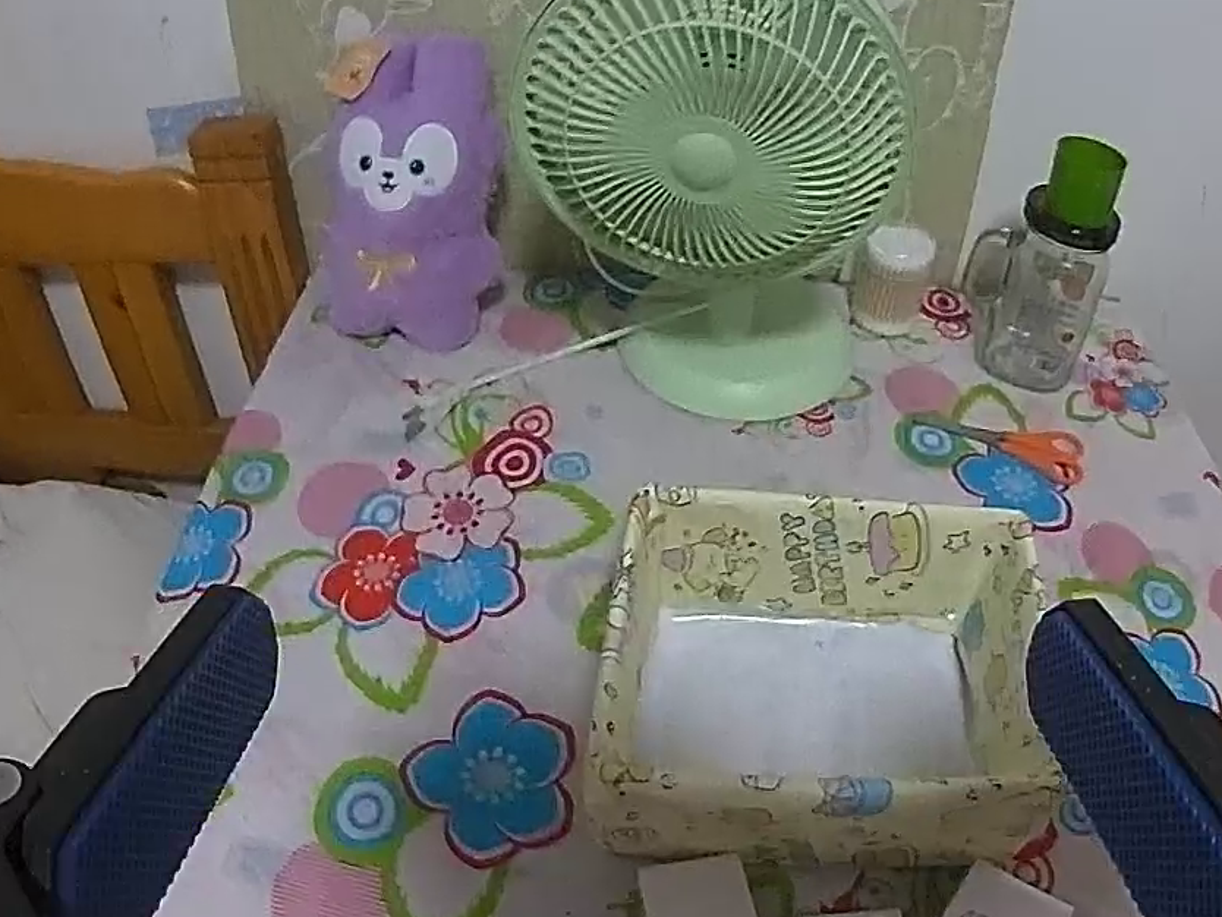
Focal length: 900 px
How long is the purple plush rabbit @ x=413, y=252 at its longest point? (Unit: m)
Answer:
0.222 m end to end.
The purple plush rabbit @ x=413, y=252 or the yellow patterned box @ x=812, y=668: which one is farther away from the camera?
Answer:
Farther: the purple plush rabbit
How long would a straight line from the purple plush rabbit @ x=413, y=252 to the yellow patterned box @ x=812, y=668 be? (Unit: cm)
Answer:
They're about 38.2 cm apart.
